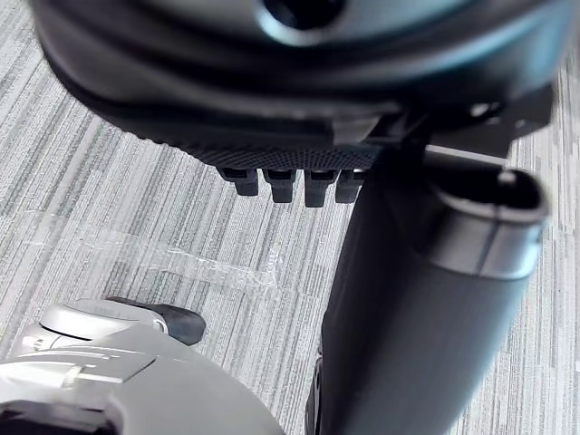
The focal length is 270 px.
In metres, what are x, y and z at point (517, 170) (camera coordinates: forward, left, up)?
(0.043, -0.035, 0.010)

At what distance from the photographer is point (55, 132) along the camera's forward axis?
0.543 m

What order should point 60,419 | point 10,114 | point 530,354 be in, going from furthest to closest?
point 530,354 > point 10,114 > point 60,419

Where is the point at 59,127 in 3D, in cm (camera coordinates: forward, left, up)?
(54.7, 49.1, 21.1)

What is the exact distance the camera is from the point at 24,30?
0.560 meters

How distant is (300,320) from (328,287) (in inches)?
4.07

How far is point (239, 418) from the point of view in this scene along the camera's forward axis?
5.31 inches

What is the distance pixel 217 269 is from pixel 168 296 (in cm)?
10.8

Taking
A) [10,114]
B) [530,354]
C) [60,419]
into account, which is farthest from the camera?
[530,354]

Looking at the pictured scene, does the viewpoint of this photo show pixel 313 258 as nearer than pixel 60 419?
No

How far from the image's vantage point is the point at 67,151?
21.43 inches

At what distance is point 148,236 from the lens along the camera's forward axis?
22.17 inches

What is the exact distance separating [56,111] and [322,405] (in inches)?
29.93

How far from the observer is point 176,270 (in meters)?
0.568

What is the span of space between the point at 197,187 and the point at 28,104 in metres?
0.359

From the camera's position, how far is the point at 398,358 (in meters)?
0.047

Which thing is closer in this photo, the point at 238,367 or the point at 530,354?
the point at 238,367

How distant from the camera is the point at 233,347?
0.576 meters

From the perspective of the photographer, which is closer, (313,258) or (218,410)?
(218,410)

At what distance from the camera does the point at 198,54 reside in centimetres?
4.0

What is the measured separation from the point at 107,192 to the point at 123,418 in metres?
0.569

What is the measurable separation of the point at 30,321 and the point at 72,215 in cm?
20.3

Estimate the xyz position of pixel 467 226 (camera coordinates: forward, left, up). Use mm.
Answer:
(37, -23, 1)
